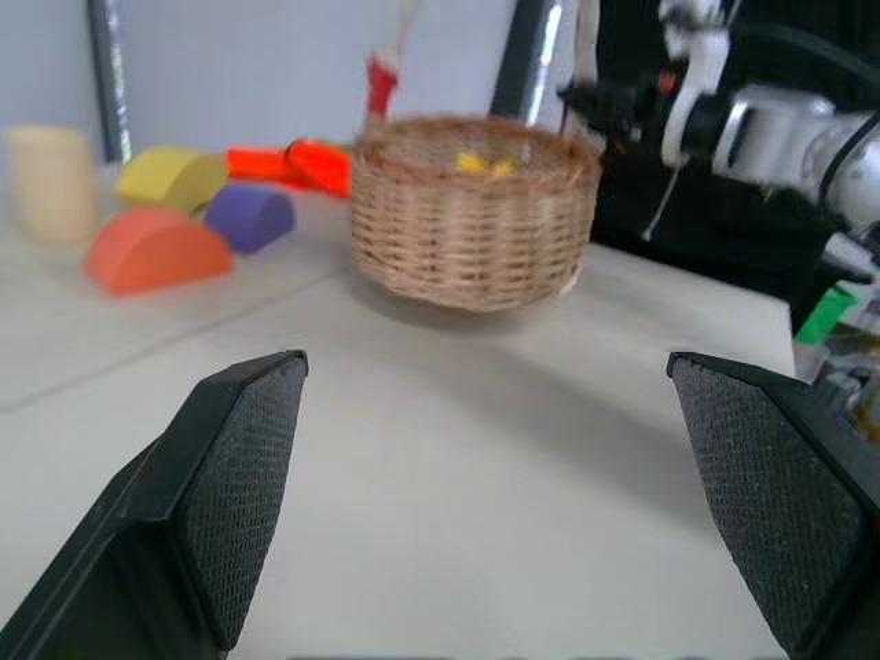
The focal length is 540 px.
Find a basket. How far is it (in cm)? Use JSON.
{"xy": [473, 220], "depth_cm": 36.3}
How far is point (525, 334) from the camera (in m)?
0.444
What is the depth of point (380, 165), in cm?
37.5
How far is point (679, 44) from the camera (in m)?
0.383
